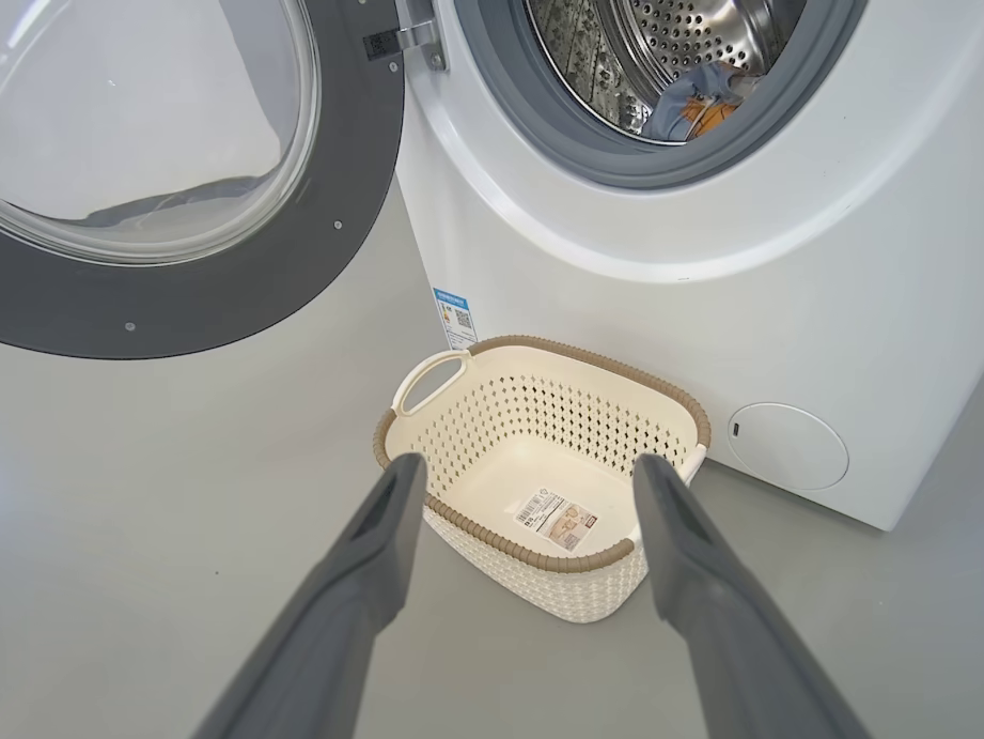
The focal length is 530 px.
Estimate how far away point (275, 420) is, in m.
0.745
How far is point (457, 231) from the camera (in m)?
0.582
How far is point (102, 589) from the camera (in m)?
0.565
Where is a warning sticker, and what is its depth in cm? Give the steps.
Position in the image: (552, 517)
Edge pixels: (528, 502), (586, 535)
Apparent size = sqrt((586 - 528)^2 + (535 - 502)^2) = 67 px
Actual size ≈ 7.1 cm
Depth = focal length * actual size / apparent size = 530 * 7.1 / 67 = 56.2 cm
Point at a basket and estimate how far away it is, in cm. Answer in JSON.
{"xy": [529, 431], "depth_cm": 62.5}
